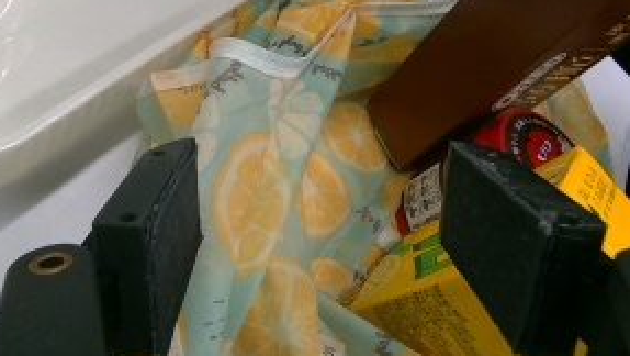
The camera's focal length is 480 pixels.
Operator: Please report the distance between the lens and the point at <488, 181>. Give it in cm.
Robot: 8.9 centimetres
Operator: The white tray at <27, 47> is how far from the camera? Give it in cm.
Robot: 19.4 centimetres
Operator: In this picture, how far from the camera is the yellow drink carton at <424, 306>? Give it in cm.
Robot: 16.8 centimetres
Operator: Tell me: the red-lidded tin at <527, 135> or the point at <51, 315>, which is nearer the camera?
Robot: The point at <51, 315>
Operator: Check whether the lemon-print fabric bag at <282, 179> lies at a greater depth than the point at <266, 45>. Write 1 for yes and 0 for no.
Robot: 0
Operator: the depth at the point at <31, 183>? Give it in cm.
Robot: 17.4 centimetres
